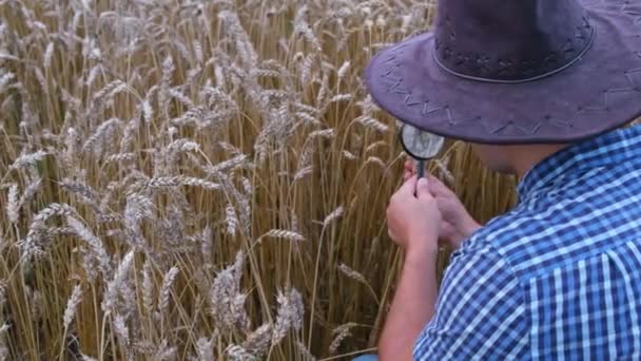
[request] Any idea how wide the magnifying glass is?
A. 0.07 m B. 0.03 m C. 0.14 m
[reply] A. 0.07 m
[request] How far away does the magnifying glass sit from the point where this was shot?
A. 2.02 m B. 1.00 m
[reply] A. 2.02 m
